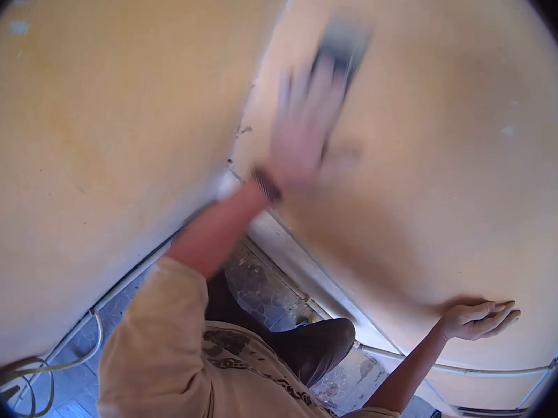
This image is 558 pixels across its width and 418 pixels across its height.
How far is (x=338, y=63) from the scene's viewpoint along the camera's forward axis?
0.516 feet

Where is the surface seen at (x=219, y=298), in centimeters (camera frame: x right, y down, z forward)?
(-15.8, 24.3, 53.0)

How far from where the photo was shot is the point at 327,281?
0.545m

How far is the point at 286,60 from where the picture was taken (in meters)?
0.196

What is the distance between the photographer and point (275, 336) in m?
0.471

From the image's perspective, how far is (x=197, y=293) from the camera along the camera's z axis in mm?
247

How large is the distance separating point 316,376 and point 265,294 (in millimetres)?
354

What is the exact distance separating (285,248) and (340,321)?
11.64 inches

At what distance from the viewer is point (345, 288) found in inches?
19.94

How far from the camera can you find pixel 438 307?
0.853 ft

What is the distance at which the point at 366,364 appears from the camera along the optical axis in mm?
758

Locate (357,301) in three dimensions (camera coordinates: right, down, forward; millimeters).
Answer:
(211, 244, 505)

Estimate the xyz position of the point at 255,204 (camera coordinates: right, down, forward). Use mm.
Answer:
(-32, -6, 287)

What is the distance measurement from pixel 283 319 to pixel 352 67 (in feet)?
2.553

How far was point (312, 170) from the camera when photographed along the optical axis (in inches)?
9.78
